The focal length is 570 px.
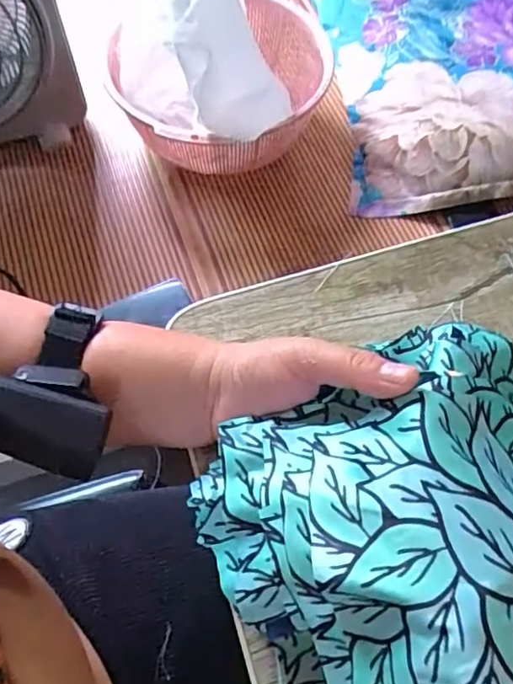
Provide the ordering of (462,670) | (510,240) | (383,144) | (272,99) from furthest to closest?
(383,144) > (272,99) > (510,240) > (462,670)

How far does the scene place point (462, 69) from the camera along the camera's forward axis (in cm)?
84.0

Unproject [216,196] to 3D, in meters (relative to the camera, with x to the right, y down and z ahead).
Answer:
(-0.059, -0.218, 0.853)

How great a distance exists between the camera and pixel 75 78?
0.833m

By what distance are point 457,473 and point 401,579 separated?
0.047m

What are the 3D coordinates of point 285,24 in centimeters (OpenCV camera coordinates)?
(4.4, -48.5, 85.6)

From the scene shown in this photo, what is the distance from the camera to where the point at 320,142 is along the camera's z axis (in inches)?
32.99

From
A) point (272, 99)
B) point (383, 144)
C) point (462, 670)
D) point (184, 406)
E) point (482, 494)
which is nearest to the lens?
point (462, 670)

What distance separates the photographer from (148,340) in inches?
12.23

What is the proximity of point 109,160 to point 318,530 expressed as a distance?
0.700 m

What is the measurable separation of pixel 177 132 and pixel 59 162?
0.219 meters

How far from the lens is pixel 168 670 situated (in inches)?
15.88

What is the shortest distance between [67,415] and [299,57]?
75.5 centimetres

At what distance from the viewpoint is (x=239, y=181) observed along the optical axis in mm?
827

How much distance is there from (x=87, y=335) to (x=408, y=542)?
187 millimetres

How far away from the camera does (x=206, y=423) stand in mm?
310

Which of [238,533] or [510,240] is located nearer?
[238,533]

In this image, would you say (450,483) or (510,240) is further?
(510,240)

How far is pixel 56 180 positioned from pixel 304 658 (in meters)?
0.762

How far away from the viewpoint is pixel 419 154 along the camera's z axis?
791 millimetres

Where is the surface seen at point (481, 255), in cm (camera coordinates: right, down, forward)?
(15.5, -6.0, 38.5)

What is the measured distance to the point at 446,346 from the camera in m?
0.275

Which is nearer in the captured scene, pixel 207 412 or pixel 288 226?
pixel 207 412
